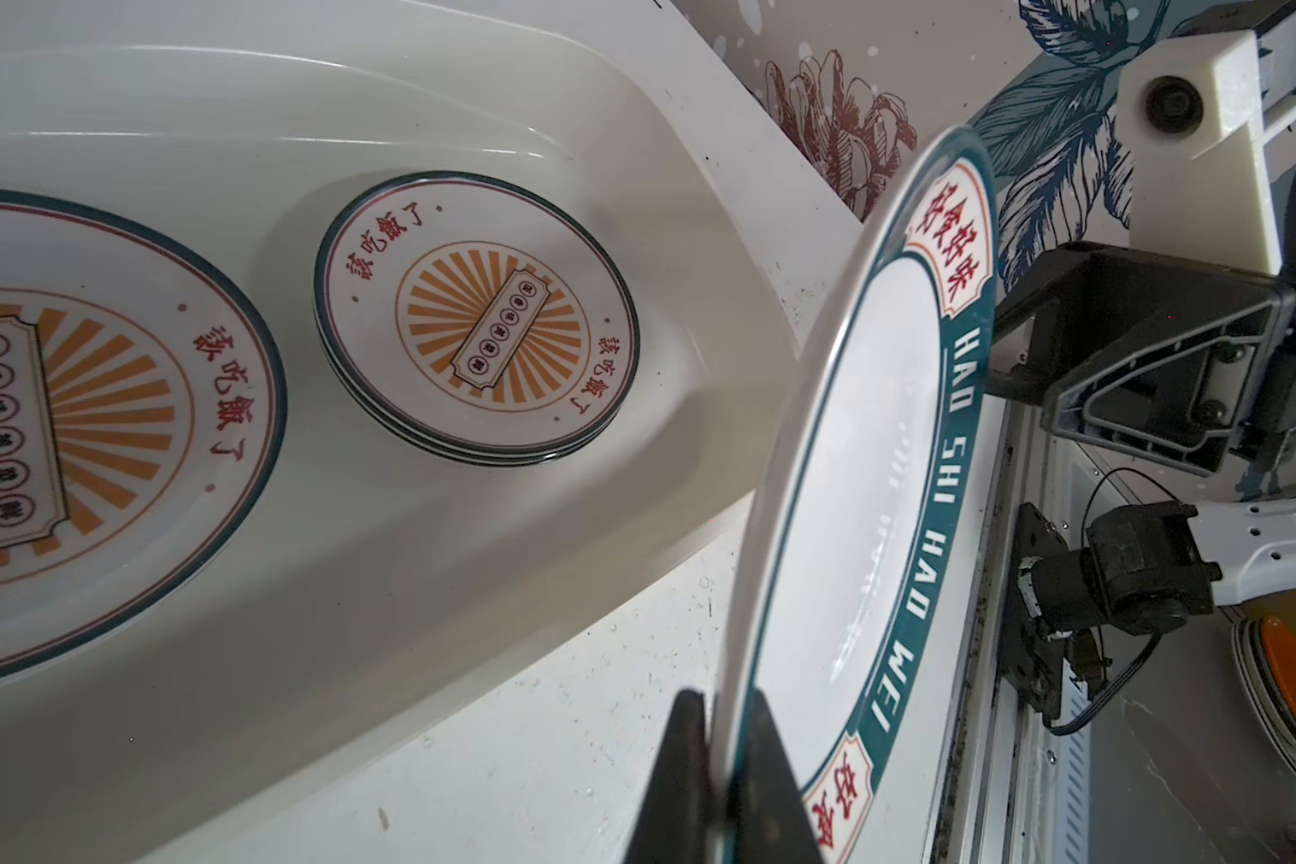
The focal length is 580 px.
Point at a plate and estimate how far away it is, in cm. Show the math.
Position in the image: (90, 363)
Opposite edges: (92, 209), (92, 637)
Span in pixels = 637 - 209 = 428 px
Real span ≈ 16.6 cm
Depth = focal length · real span / span in pixels = 580 · 16.6 / 428 = 22.5 cm
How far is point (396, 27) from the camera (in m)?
0.330
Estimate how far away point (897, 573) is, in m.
0.192
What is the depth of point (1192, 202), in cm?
21.7
